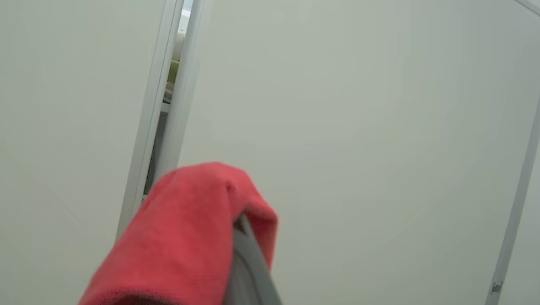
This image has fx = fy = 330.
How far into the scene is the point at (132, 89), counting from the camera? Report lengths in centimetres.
approx. 51.0cm
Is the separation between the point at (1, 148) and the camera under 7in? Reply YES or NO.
NO
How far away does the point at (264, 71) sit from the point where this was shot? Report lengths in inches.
approx. 24.7in
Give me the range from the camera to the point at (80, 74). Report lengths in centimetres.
approx. 46.5cm
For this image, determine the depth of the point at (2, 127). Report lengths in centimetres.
approx. 41.4cm
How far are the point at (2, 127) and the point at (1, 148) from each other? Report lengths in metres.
approx. 0.031m
